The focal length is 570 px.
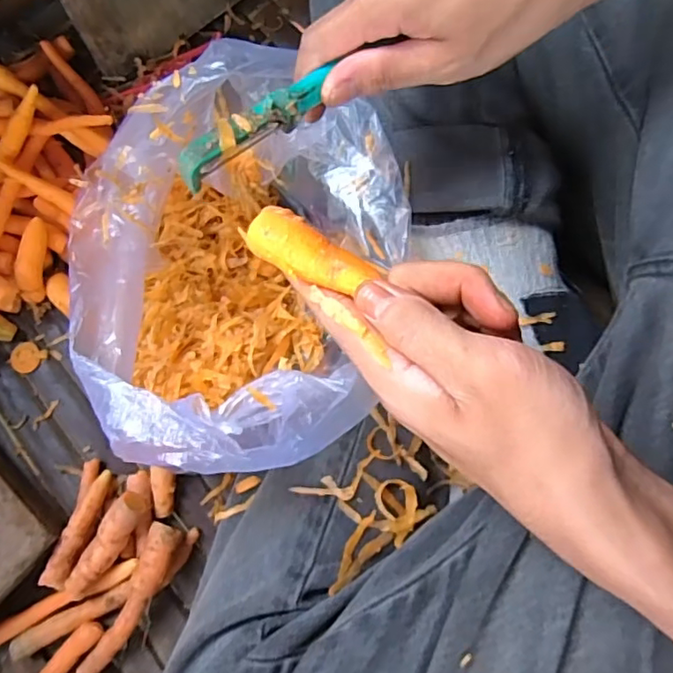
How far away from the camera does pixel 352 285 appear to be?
0.777 ft

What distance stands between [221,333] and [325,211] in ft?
0.339

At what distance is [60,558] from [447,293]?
0.297 metres

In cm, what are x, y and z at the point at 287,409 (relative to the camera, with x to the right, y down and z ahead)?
(-2.6, 3.4, 28.6)

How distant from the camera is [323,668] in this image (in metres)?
0.258

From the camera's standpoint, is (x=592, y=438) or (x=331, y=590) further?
(x=331, y=590)

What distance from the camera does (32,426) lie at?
0.395 meters

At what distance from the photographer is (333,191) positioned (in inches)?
13.67

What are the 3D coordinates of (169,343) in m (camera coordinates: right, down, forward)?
(-0.104, 0.003, 0.345)

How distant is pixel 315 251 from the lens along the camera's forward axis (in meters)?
0.236

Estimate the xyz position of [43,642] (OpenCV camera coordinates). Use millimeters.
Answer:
(-186, 189, 367)

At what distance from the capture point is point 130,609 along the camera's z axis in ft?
1.194

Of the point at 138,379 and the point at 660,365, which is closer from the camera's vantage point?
the point at 660,365

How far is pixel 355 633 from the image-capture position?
26.4 centimetres

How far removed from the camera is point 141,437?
228 mm

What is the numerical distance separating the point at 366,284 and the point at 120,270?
0.138 metres

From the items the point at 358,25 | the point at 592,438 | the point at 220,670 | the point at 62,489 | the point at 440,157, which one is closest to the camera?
the point at 592,438

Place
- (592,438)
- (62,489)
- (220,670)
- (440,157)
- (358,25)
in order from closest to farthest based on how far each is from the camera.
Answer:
(592,438), (358,25), (220,670), (440,157), (62,489)

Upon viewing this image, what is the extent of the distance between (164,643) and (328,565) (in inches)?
6.64

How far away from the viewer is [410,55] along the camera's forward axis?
247 mm

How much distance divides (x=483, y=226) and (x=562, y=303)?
0.214ft

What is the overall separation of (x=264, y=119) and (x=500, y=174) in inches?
5.91
